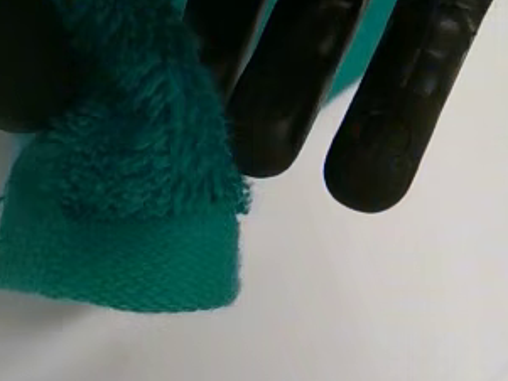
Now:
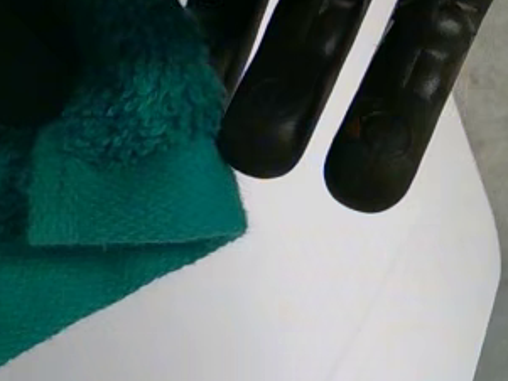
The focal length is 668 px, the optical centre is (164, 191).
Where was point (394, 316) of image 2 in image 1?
out of view
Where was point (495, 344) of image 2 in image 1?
out of view
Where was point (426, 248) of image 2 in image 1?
out of view
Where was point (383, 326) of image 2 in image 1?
out of view
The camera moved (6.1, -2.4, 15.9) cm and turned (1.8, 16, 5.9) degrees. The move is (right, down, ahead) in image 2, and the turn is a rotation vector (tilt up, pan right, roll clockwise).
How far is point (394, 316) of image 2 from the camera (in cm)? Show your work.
Same point in image 1: out of view, so can't triangulate
Estimated depth: about 35.3 cm
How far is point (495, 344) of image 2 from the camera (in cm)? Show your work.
Same point in image 1: out of view, so can't triangulate
Estimated depth: about 62.9 cm
